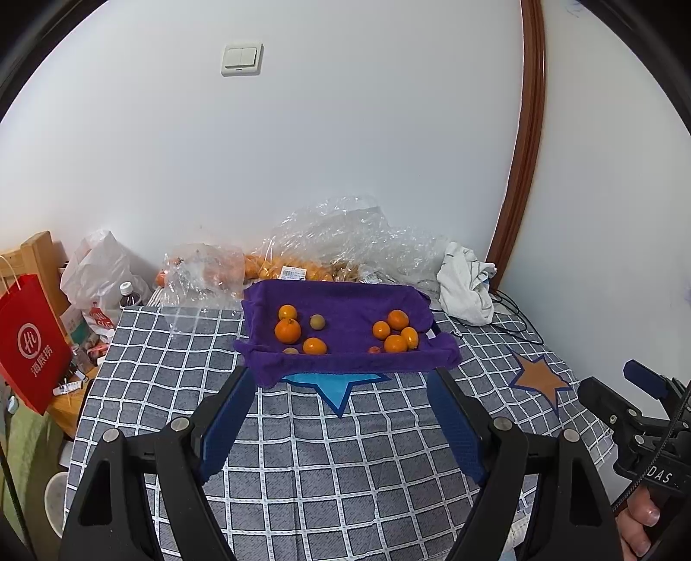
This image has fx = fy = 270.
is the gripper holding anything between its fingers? No, the gripper fingers are open and empty.
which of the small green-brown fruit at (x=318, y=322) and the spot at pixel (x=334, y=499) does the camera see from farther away The small green-brown fruit at (x=318, y=322).
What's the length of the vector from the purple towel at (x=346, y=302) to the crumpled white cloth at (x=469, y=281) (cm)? 28.1 cm.
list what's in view Orange and greenish fruits on a purple cloth, star shapes on a checkered tablecloth, clear plastic bags, a white cloth, a black cable, a bottle, a red bag and a wall switch.
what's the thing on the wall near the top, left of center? white light switch
